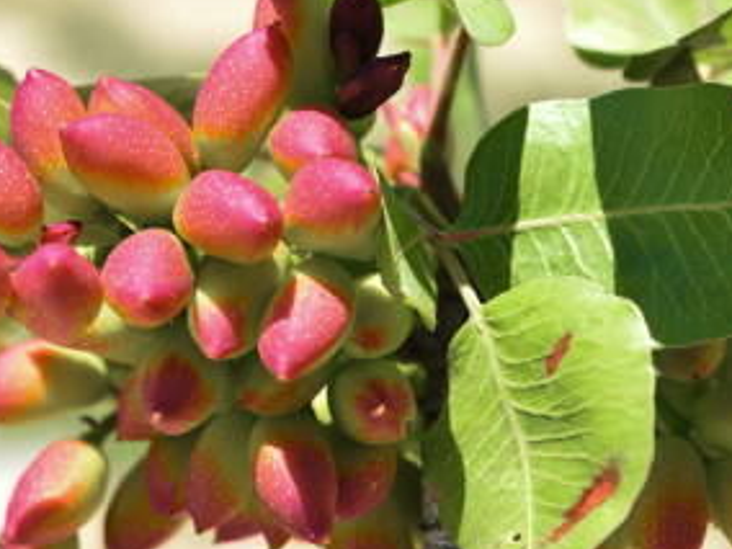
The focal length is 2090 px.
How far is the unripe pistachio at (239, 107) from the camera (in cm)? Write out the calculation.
Edge pixels: (276, 26), (206, 166)
Physical size: about 2.2 cm
Apparent size = sqrt((276 - 206)^2 + (166 - 26)^2) = 157 px
Distance = focal length * physical size / apparent size = 2090 * 2.2 / 157 = 29.3 cm
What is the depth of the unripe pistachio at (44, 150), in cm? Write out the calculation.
Edge pixels: (53, 72), (55, 210)
Physical size: about 1.9 cm
Apparent size = sqrt((55 - 53)^2 + (210 - 72)^2) = 138 px
Distance = focal length * physical size / apparent size = 2090 * 1.9 / 138 = 28.8 cm
